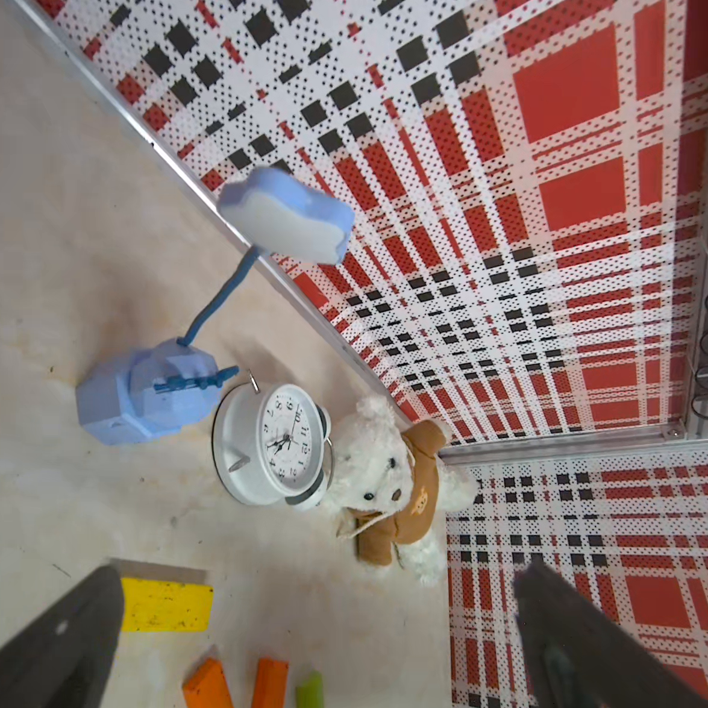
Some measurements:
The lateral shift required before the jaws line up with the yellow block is eleven centimetres to the left.
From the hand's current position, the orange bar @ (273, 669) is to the left.
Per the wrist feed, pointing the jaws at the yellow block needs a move down.
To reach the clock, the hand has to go left.
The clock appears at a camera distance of thirty-eight centimetres.
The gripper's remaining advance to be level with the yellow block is twelve centimetres.
